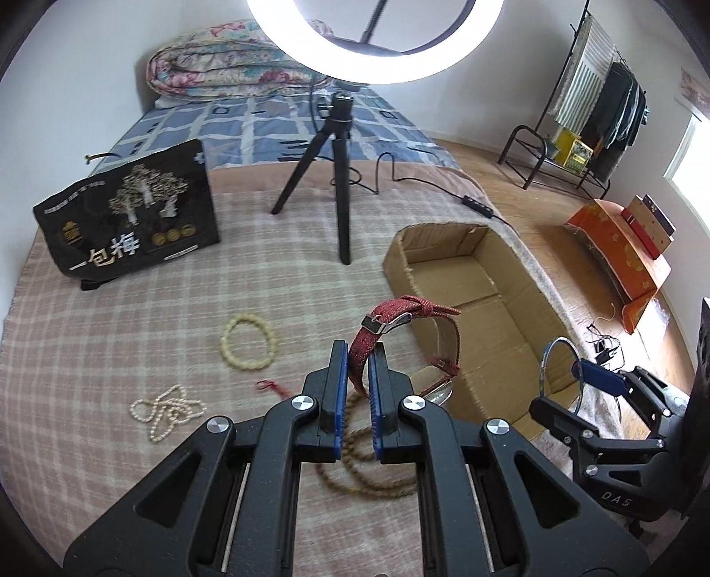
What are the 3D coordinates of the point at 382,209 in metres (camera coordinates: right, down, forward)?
(0.043, -0.112, 0.430)

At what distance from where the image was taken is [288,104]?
2.510 feet

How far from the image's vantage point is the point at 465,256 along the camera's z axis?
38.9 cm

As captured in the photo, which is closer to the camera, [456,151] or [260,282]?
[260,282]

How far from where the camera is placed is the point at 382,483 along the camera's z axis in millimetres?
190

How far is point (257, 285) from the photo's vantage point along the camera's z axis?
0.297 metres

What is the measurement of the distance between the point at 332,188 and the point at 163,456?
0.441 m

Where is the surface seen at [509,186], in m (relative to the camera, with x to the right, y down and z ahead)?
(0.964, -0.586, 1.454)

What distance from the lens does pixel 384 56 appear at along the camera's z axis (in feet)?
0.646

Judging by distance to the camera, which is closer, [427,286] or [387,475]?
[387,475]

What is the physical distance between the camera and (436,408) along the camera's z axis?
74 millimetres

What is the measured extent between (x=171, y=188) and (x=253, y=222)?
5.38 inches

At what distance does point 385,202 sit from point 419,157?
0.950ft

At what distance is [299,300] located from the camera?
0.295 metres

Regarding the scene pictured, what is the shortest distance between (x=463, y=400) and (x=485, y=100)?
2.048 metres

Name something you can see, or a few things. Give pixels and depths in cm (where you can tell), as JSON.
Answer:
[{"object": "white pearl string", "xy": [167, 410]}, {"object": "black tripod", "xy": [340, 177], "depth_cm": 29.8}, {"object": "cream bead bracelet", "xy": [246, 339]}, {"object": "lit ring light", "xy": [377, 66]}, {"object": "open cardboard box", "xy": [510, 284], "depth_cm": 33.3}, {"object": "red watch", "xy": [391, 317], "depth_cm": 11.6}]

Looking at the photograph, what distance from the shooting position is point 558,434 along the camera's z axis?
4.26 inches
